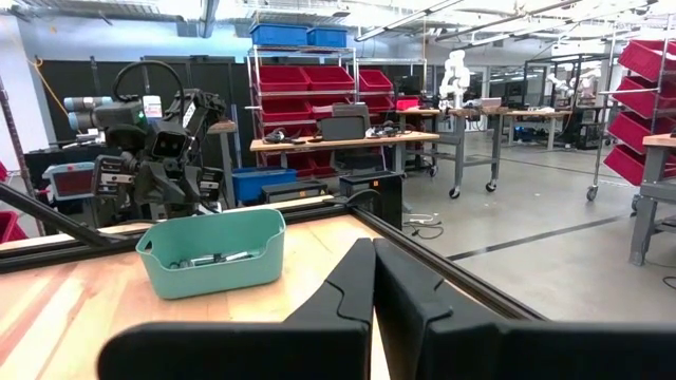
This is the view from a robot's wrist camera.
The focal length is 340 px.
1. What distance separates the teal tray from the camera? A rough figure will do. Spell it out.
Fifty-eight centimetres
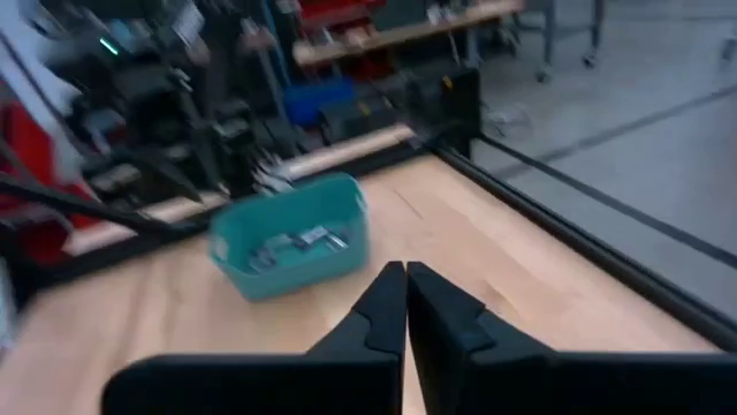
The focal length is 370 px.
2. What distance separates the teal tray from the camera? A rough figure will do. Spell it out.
Fifty-seven centimetres
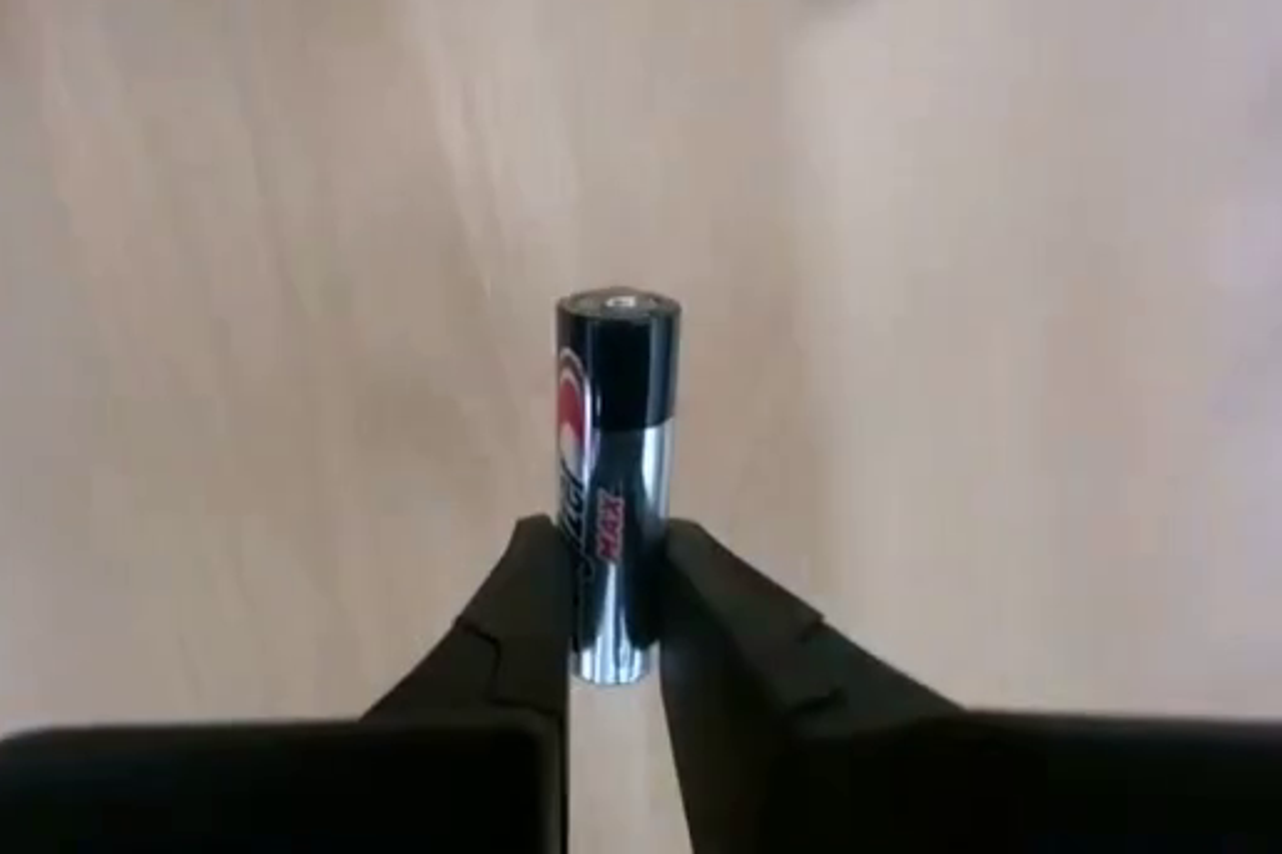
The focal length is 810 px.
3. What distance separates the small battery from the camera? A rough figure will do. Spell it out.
Eight centimetres
